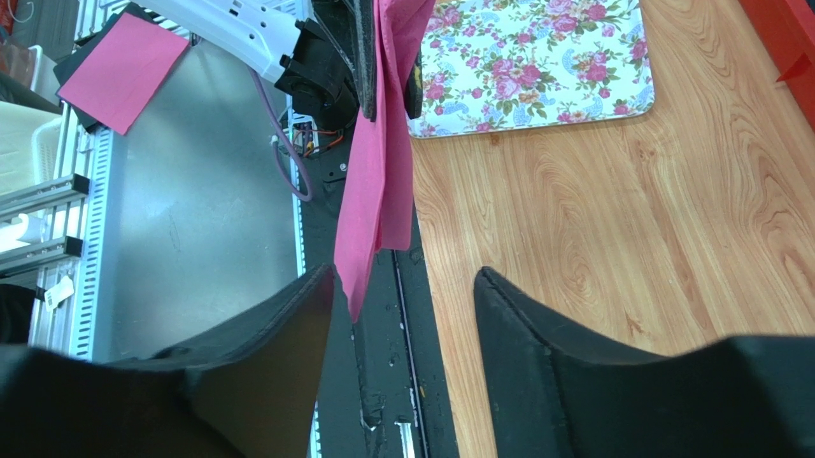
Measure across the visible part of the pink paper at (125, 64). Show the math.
Real size ≈ 20.3 cm
Opposite edges: (90, 115), (154, 24)
Size in pixels = √((154 - 90)² + (115 - 24)²) = 111 px
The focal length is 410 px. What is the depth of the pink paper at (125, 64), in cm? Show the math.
Depth = focal length × real size / size in pixels = 410 × 20.3 / 111 = 75.0 cm
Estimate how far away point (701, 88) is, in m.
0.47
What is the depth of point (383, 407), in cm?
46.0
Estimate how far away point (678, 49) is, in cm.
49.0
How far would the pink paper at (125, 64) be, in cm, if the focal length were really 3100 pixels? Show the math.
Depth = focal length × real size / size in pixels = 3100 × 20.3 / 111 = 566.9 cm
